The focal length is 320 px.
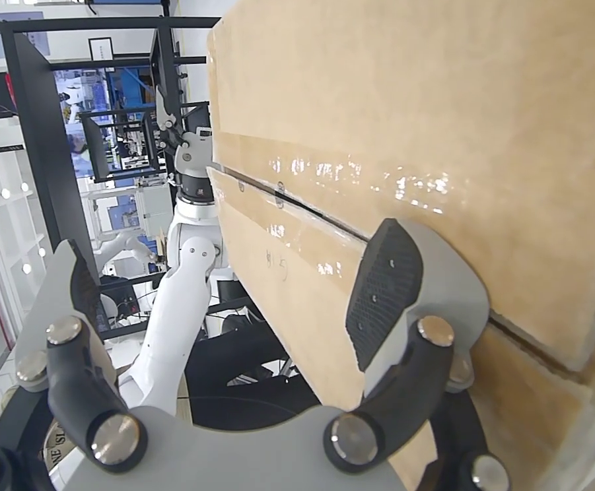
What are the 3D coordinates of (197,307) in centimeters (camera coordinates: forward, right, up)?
(48.4, -15.3, -9.9)

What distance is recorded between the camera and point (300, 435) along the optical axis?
6.6 cm

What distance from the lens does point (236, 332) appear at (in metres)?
1.001

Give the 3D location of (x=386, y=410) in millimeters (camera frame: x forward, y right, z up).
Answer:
(67, 16, -32)

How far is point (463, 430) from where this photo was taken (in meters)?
0.085

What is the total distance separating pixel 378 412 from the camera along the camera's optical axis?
0.220 feet

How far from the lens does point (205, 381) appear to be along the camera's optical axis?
0.909 m

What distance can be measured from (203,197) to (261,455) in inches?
16.55

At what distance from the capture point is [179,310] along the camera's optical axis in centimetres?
47.5

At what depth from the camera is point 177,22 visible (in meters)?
0.666

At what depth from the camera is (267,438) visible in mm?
65

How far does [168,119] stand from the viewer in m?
0.400

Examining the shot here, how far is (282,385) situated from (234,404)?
6.14 inches

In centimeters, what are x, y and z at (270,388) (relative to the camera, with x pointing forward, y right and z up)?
(96.5, -8.4, -41.3)
